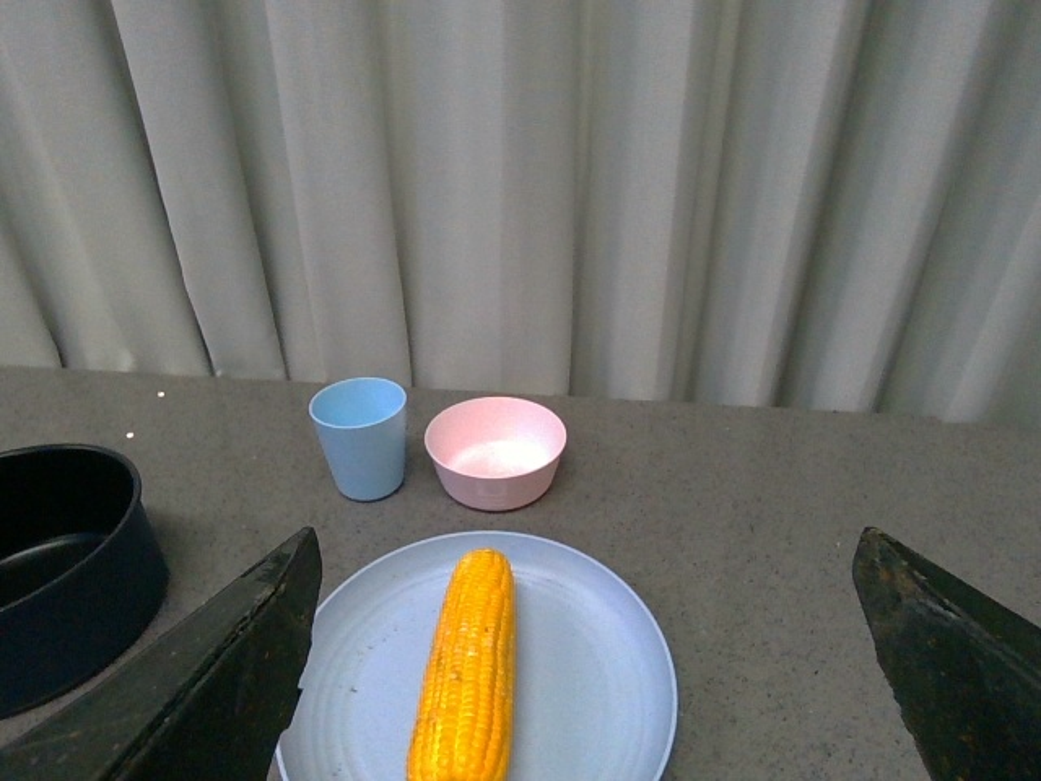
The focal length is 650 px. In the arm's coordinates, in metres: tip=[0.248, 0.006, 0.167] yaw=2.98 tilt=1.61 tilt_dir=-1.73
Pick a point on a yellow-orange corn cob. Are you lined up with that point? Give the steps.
Yellow-orange corn cob: at (464, 667)
Going straight down, the gripper lands: below the image
Error right in the image: about -0.044 m
Error up in the image: about 0.160 m
Image right, in the arm's axes = (cos(yaw), sin(yaw)) = (cos(2.98), sin(2.98)) = (-0.987, 0.161)
Image up, in the arm's axes = (-sin(yaw), cos(yaw)) = (-0.161, -0.987)
Move = error right * image right + error up * image up = -0.044 * (-0.987, 0.161) + 0.160 * (-0.161, -0.987) = (0.018, -0.165) m
Goal = tip + move = (0.248, 0.006) + (0.018, -0.165) = (0.266, -0.159) m
Distance to move = sqrt(0.018^2 + (-0.165)^2) = 0.166 m
Lined up (within 0.02 m)? 0.166 >= 0.02, so no
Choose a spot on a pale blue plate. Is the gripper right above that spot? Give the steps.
Pale blue plate: at (610, 653)
Going straight down, the gripper lands: below the image
Error right in the image: about 0.041 m
Error up in the image: about 0.206 m
Image right, in the arm's axes = (cos(yaw), sin(yaw)) = (cos(2.98), sin(2.98)) = (-0.987, 0.161)
Image up, in the arm's axes = (-sin(yaw), cos(yaw)) = (-0.161, -0.987)
Move = error right * image right + error up * image up = 0.041 * (-0.987, 0.161) + 0.206 * (-0.161, -0.987) = (-0.074, -0.197) m
Goal = tip + move = (0.248, 0.006) + (-0.074, -0.197) = (0.174, -0.191) m
Distance to move = sqrt((-0.074)^2 + (-0.197)^2) = 0.210 m
Lined up (within 0.02 m)? 0.210 >= 0.02, so no
